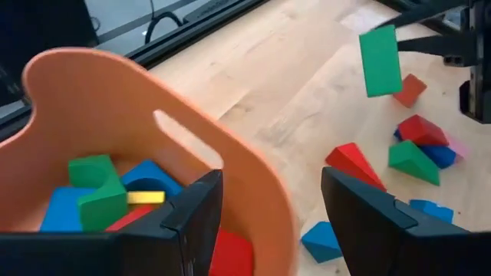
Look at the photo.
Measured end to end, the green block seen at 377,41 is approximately 2.4 in.
